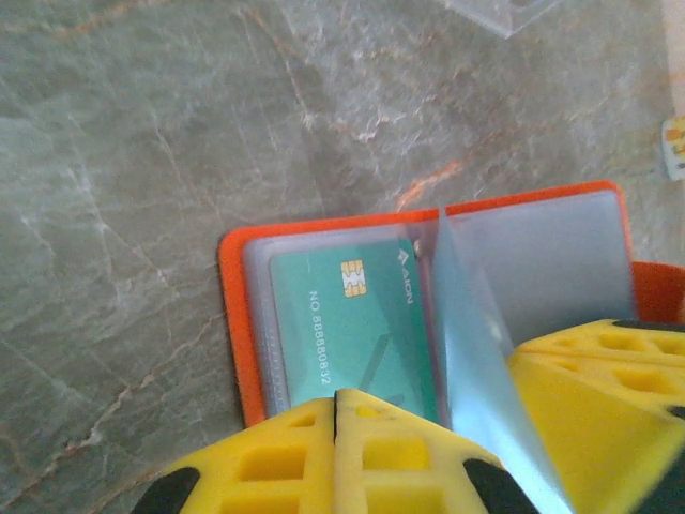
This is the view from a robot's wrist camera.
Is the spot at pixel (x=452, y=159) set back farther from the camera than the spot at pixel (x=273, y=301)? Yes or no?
yes
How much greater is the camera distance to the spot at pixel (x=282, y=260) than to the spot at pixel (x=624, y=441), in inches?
about 1.4 inches
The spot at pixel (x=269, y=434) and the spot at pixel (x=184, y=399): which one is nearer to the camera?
the spot at pixel (x=269, y=434)
